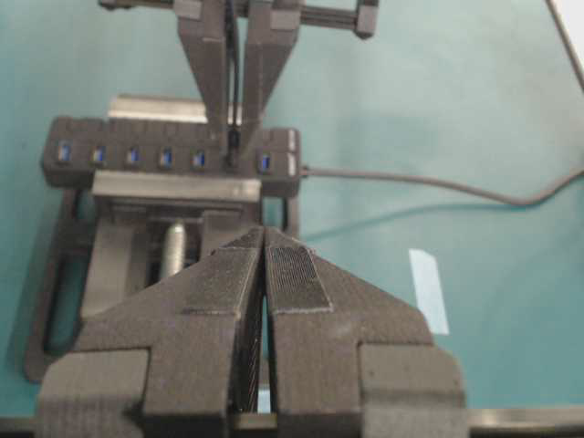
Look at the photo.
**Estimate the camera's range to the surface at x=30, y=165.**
approx. 41.1 centimeters

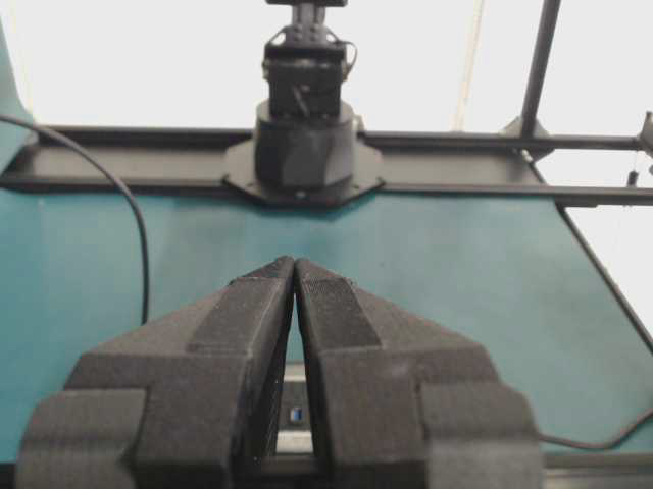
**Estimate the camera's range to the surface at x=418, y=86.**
approx. 105.2 centimeters

